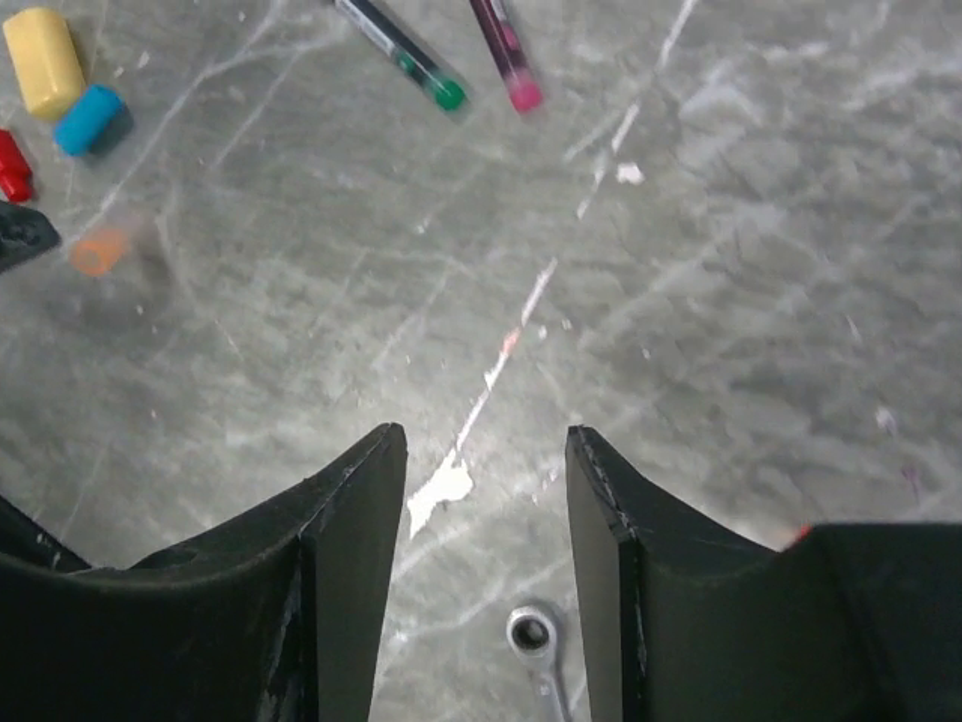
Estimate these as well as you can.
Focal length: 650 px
If I crop the image to keep only what lies left of the gripper, will the blue highlighter near (99, 104) still be in the crop?
A. no B. yes
B. yes
From the viewpoint of someone looking back toward the camera, is the red marker near (6, 172) right of the green marker near (423, 71)?
A. no B. yes
B. yes
A crop window is centered on the green marker near (423, 71). To re-center it on the red marker near (6, 172), which way should it slide, left or right?
A. left B. right
A. left
